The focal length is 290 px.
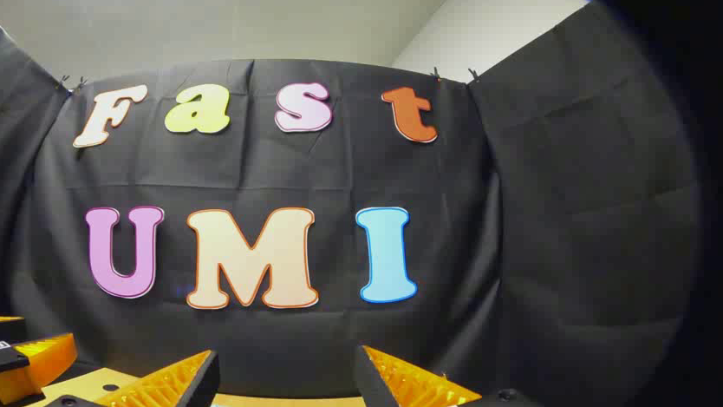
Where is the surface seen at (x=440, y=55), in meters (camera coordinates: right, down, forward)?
(0.692, -1.271, 1.793)

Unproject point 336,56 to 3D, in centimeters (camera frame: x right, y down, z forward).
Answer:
(-14.5, -173.7, 252.1)

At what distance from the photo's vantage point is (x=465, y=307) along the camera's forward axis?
0.817 m

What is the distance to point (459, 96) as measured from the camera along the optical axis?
1.260 metres

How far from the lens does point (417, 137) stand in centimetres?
104.9

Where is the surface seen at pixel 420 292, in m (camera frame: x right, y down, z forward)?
(0.186, 0.289, 0.778)

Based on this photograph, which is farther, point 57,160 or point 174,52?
point 174,52

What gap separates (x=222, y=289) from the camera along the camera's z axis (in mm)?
620

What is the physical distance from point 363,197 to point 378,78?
702mm

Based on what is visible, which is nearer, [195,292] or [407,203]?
[195,292]

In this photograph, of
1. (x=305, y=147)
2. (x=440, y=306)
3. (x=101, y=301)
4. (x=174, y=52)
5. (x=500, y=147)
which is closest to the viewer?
(x=101, y=301)

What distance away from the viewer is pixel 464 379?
2.437 feet

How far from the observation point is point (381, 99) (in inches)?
43.08

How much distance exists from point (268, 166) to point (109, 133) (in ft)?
2.055

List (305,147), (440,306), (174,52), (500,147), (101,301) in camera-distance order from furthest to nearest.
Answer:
(174,52), (500,147), (305,147), (440,306), (101,301)

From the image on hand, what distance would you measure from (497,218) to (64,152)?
162.9 cm

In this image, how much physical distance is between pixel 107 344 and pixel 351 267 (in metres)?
0.795

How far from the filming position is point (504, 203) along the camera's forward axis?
99.0cm

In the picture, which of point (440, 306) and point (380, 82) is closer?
point (440, 306)

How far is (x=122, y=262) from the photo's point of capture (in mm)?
526

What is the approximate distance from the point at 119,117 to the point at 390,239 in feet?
3.587

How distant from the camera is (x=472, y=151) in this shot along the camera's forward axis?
1.093m

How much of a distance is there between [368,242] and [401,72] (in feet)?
3.251
